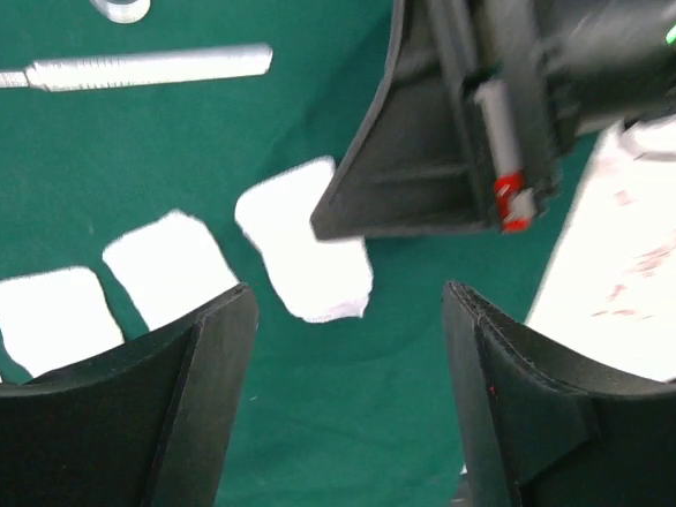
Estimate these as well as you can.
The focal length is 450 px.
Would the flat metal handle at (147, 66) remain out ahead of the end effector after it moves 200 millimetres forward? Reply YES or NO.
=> NO
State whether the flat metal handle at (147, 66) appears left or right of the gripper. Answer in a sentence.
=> Aligning the TCP with the flat metal handle at (147, 66) requires a shift to the left.
